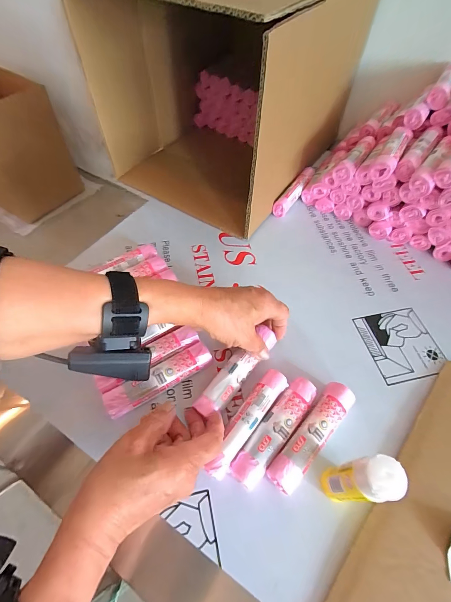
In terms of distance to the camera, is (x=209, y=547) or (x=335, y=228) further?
(x=335, y=228)

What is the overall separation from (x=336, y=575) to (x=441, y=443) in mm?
170

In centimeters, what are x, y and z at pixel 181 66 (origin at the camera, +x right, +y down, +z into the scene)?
(-8.7, -46.5, 59.6)

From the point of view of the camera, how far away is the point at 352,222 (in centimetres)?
51.0

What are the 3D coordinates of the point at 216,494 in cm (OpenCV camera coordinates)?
(-0.8, 18.6, 28.9)

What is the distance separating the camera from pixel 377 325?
40.2 cm

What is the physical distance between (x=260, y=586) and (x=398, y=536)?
5.14 inches

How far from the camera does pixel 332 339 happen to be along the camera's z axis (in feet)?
1.284

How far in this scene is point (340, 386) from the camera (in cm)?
32.5

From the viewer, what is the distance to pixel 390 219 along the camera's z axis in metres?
0.469

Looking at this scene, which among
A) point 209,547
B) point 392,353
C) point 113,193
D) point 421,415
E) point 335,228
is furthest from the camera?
point 113,193

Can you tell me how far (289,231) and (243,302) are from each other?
25.6 cm

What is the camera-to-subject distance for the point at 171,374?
1.077 feet

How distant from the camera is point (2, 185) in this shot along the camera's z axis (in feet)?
3.234

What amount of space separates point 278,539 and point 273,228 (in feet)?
1.339

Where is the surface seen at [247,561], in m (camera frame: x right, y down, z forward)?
(0.019, 0.228, 0.262)

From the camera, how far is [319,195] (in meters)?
0.507

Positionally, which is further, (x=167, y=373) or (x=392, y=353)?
(x=392, y=353)

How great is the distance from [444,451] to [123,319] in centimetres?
35.0

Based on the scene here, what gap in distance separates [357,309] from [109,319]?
1.069ft

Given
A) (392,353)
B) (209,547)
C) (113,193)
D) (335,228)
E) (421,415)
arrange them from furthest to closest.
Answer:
1. (113,193)
2. (335,228)
3. (392,353)
4. (421,415)
5. (209,547)

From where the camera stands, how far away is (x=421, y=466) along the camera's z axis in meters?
0.303

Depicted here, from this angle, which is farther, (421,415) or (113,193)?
(113,193)
